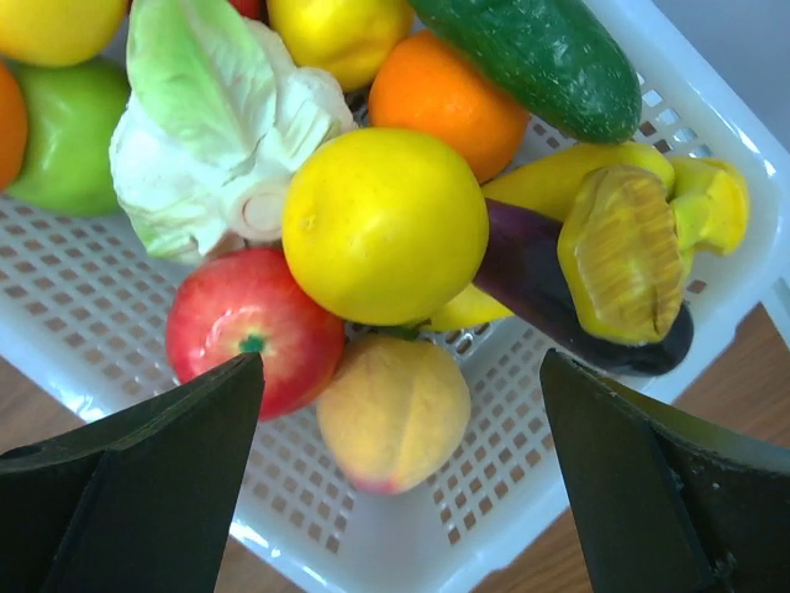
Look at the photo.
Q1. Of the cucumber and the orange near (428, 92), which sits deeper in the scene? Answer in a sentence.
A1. The orange is further.

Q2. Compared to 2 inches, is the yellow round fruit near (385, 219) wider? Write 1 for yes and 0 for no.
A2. 1

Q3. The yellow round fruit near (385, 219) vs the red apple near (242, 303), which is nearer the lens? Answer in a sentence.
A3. The yellow round fruit is nearer.

